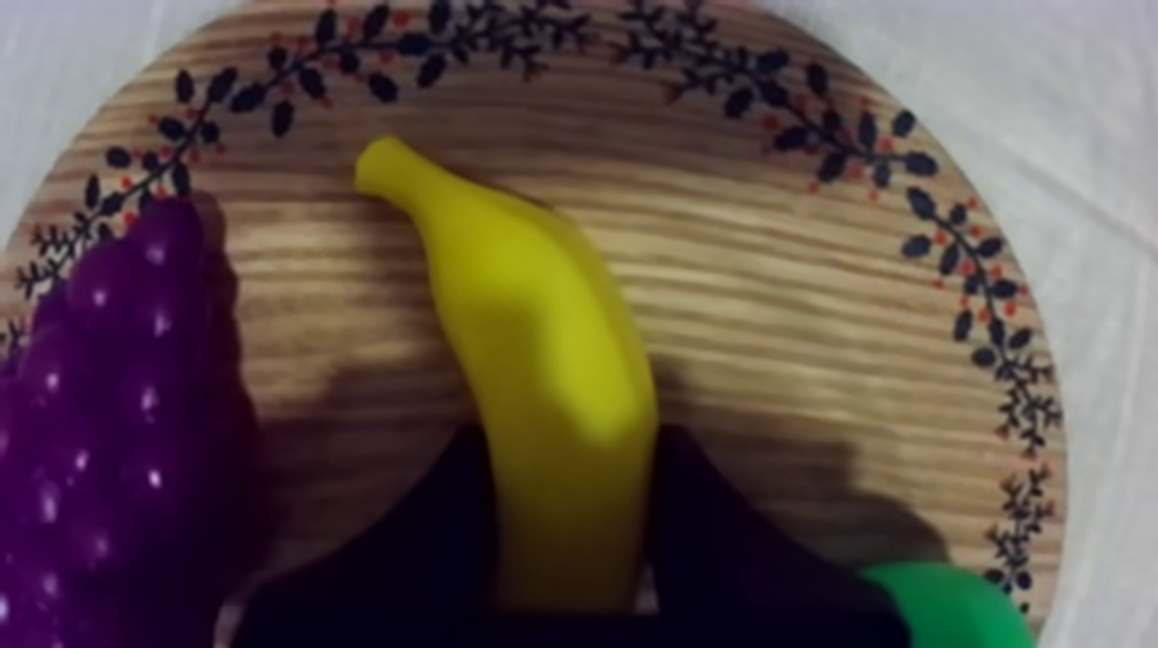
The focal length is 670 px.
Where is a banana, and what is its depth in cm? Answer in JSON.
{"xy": [535, 380], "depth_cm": 11.4}
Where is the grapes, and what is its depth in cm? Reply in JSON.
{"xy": [104, 450], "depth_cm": 9.2}
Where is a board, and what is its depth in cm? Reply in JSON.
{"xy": [778, 259], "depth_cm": 13.7}
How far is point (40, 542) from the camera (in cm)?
8.4
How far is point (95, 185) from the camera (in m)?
0.118
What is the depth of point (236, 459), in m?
0.123
